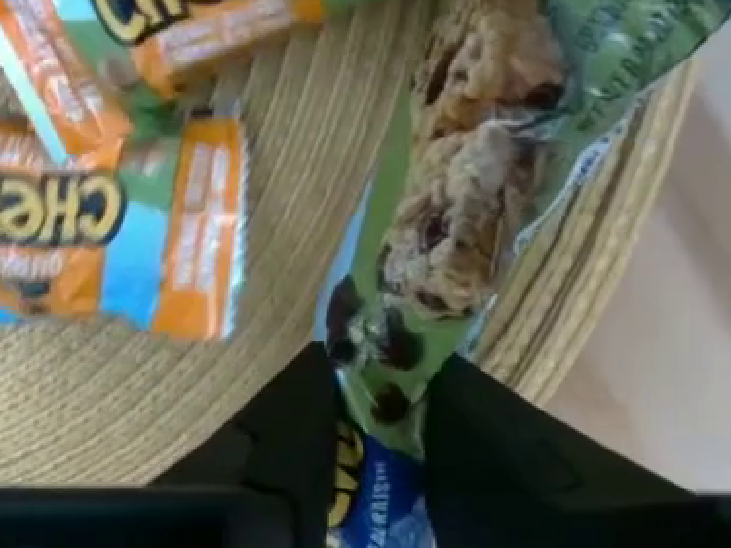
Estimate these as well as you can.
(1) What's farther from the viewpoint: pixel (324, 250) or pixel (488, 238)?
Solution: pixel (324, 250)
(2) What's farther from the viewpoint: pixel (301, 373) or pixel (626, 314)?
Solution: pixel (626, 314)
(3) What's farther from the viewpoint: pixel (80, 283) or pixel (65, 363)?
Solution: pixel (65, 363)
(4) For this image, determine the depth of pixel (18, 45).
Solution: approximately 0.087 m
(5) How far does pixel (488, 238) sit from pixel (324, 250)?
Solution: approximately 0.039 m
